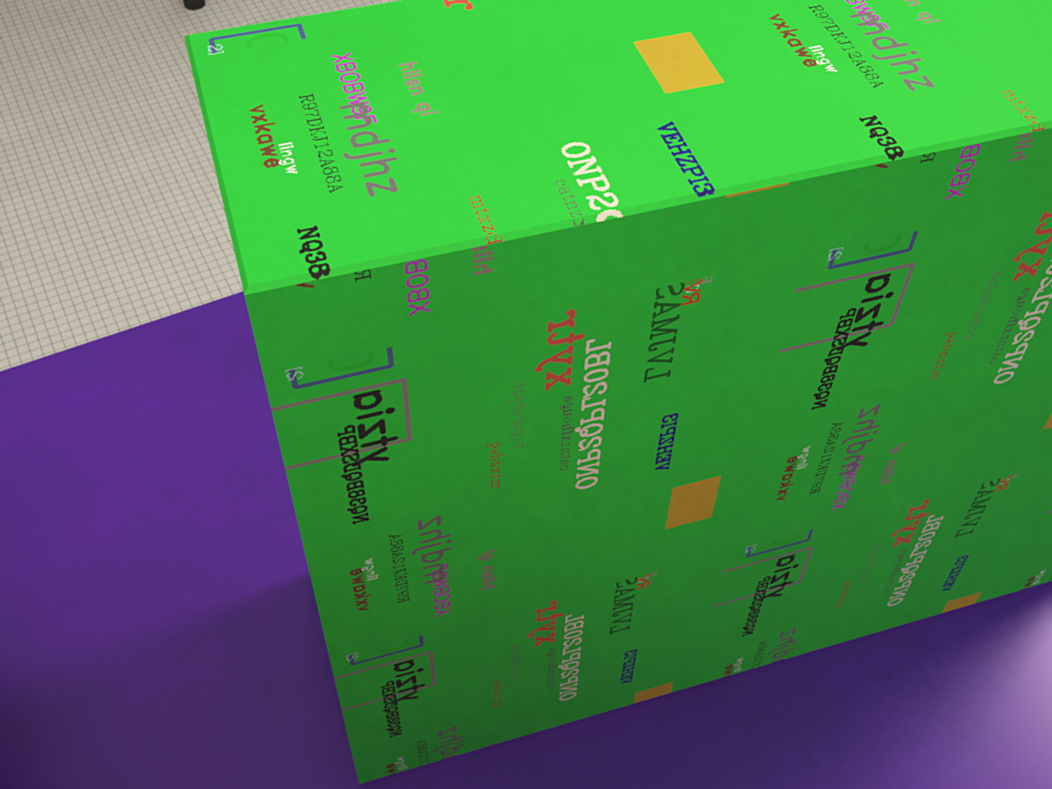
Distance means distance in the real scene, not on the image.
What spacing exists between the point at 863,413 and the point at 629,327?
6.4 cm

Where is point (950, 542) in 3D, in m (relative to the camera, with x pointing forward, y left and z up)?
(0.287, -0.100, -0.035)

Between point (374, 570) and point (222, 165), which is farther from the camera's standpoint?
point (374, 570)

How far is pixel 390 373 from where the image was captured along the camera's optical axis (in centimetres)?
18.2

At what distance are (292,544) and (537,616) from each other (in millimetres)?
102

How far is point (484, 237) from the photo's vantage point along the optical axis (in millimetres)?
168

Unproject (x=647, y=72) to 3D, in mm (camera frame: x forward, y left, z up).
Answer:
(192, -19, 51)

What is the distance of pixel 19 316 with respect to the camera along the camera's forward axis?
1.250 meters

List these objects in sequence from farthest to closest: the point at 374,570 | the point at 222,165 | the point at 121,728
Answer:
1. the point at 121,728
2. the point at 374,570
3. the point at 222,165

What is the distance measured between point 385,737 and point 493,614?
4.9 centimetres

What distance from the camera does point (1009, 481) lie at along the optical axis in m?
0.273

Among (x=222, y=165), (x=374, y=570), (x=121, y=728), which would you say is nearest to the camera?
(x=222, y=165)

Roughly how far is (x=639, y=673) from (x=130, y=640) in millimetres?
130

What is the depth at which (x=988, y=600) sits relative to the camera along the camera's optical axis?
322 millimetres

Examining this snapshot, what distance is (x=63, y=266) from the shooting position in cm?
129.7

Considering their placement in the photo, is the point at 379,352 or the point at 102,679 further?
the point at 102,679

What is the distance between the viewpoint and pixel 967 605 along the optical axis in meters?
0.320

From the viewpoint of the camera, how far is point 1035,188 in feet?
0.642

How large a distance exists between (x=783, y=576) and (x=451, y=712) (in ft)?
0.264

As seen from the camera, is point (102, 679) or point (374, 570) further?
point (102, 679)

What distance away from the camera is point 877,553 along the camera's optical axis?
0.280 metres

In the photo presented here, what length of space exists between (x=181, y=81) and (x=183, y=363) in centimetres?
123.7

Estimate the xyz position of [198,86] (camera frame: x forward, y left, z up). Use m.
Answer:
(0.189, 0.051, 0.048)
